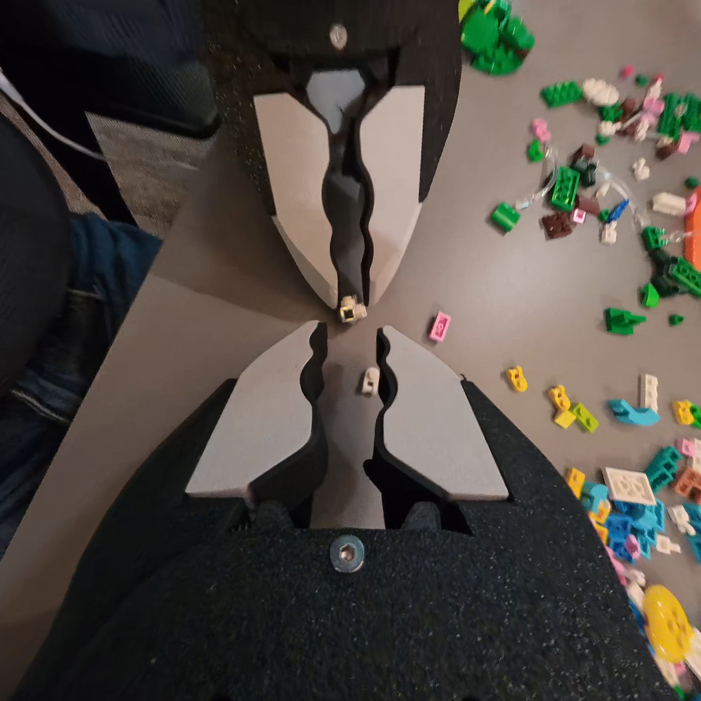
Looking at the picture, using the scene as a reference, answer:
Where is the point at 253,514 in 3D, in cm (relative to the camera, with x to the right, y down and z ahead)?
(-2.1, 3.6, 6.4)

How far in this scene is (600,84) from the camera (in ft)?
0.767

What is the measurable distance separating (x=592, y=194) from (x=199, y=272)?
0.278 metres

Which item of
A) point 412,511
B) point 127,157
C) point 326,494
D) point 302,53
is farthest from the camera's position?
point 127,157

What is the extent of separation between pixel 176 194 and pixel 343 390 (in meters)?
1.076

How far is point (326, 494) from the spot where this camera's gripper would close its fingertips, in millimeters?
83

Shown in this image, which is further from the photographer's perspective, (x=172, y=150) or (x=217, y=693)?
(x=172, y=150)

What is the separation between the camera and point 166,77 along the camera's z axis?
213 millimetres

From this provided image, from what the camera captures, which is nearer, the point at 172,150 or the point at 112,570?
the point at 112,570

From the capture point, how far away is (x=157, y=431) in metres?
0.143

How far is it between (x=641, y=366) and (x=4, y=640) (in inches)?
13.92

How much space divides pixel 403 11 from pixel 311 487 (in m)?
0.156

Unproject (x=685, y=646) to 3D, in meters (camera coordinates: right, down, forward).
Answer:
(0.167, 0.147, 0.146)

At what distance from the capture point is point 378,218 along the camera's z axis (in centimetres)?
13.4

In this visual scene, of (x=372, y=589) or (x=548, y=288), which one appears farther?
(x=548, y=288)

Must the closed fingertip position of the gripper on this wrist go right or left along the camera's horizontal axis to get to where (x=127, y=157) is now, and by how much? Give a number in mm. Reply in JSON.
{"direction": "left", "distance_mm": 706}

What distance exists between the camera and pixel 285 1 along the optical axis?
96 millimetres

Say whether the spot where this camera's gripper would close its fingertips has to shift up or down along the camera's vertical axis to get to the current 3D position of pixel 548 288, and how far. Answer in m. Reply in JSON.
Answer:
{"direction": "up", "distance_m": 0.031}

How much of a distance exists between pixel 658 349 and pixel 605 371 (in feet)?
0.156

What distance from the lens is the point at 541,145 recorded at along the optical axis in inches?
8.65

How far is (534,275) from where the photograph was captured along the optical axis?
0.195 metres

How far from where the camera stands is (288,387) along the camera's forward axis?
0.293 feet

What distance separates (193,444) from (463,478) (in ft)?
0.210

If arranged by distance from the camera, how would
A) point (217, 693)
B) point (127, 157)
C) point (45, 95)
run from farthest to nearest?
point (127, 157) > point (45, 95) > point (217, 693)

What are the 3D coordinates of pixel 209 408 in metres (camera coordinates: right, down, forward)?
(-0.039, 0.016, 0.082)

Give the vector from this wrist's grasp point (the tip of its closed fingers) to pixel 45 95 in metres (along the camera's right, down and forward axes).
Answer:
(-0.224, -0.177, 0.073)

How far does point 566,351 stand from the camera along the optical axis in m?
0.187
